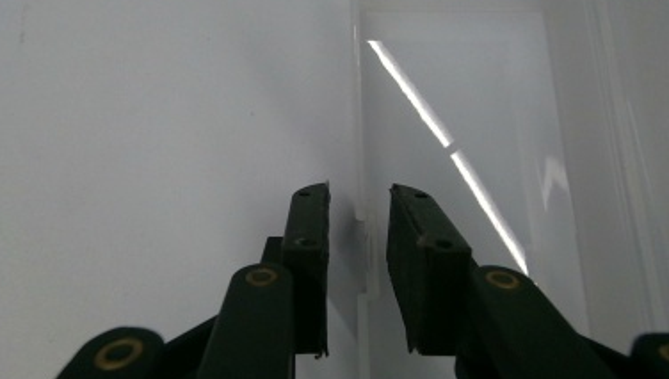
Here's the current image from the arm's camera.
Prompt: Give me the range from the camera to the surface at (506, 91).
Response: Around 5 in

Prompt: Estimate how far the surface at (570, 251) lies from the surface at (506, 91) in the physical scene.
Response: Around 2 in

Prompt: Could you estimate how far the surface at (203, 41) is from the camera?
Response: Around 5 in

